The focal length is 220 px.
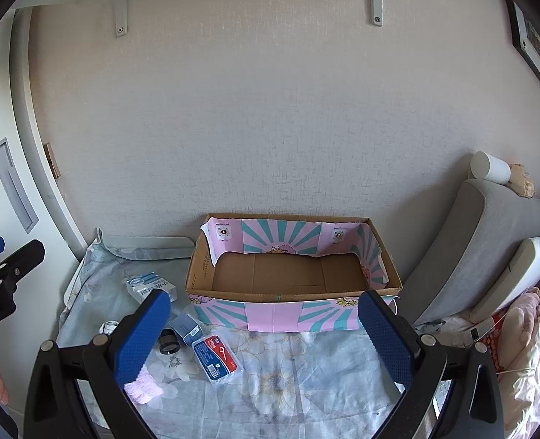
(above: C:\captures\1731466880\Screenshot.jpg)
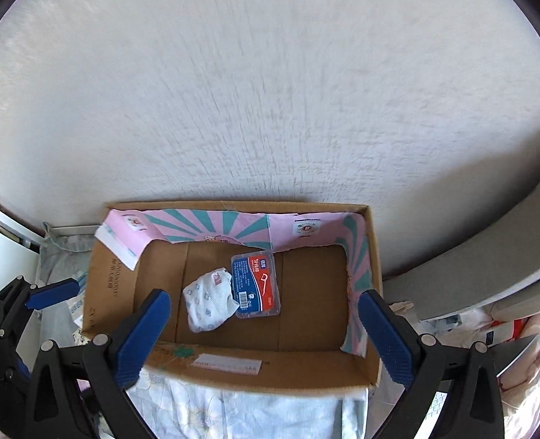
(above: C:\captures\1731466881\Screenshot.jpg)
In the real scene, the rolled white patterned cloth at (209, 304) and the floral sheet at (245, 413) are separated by 15.9 cm, point to point.
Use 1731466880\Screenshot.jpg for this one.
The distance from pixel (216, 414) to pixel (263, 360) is 12.1 cm.
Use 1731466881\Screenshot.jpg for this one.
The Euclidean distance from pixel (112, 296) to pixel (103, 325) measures 4.4 cm.
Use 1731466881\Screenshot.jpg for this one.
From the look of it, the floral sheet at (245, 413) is 20.4 cm from the camera.
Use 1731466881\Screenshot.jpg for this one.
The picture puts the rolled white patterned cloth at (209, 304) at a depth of 23.8 cm.
